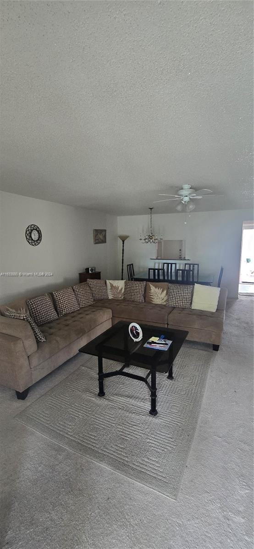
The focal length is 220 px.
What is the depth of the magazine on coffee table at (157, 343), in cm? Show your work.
Endpoints: (147, 341), (170, 346)
Physical size ≈ 24.6 cm
Apparent size = √((170 − 147)² + (346 − 341)²) = 24 px
Distance from the camera = focal length × physical size / apparent size = 220 × 24.6 / 24 = 225.5 cm
